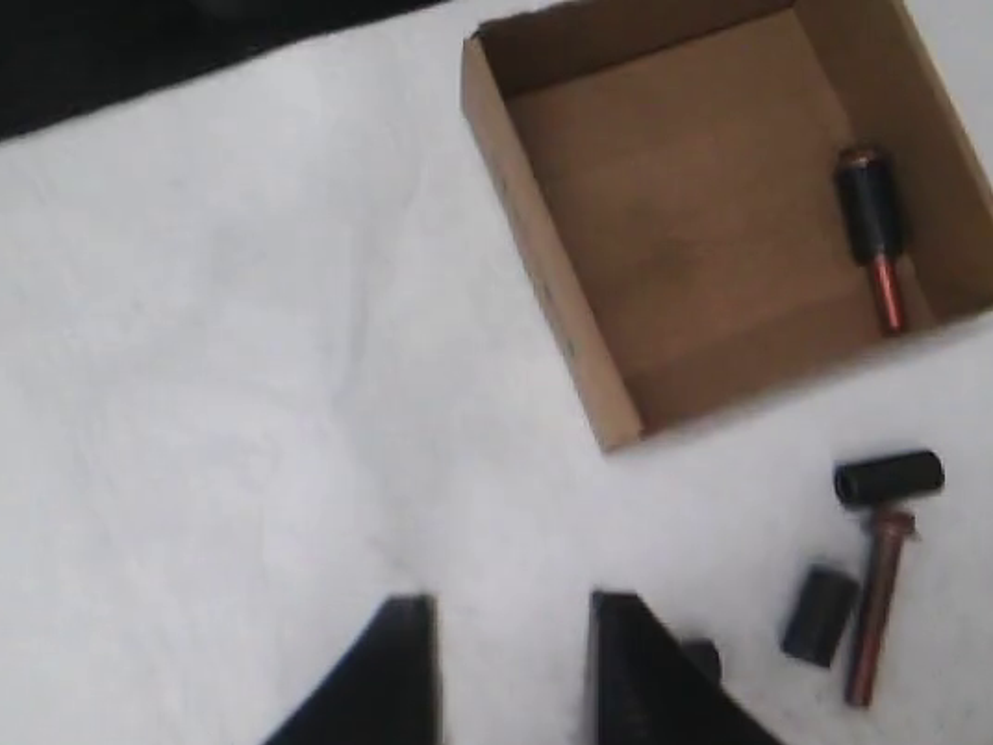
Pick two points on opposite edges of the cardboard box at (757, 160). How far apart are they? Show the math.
Physical size ≈ 15.5 cm
Endpoints: (519, 251), (943, 89)
Size in the image = √((943 - 519)² + (251 - 89)²) = 454 px
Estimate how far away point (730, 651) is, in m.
0.34
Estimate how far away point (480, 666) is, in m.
0.33
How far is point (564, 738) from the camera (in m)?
0.33
